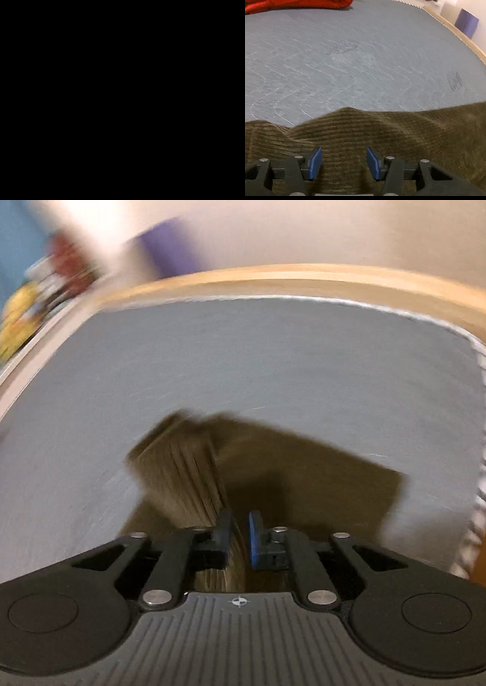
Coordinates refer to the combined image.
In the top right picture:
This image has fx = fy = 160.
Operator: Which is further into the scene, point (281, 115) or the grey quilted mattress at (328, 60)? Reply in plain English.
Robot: It would be the grey quilted mattress at (328, 60).
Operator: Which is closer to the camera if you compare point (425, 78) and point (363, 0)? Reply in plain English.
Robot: point (425, 78)
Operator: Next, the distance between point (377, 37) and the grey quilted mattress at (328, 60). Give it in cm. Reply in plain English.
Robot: ~28.0 cm
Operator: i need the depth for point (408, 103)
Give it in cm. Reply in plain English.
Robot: I'd say 39.4 cm.
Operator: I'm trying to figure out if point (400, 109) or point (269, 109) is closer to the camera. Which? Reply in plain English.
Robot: That's point (269, 109).
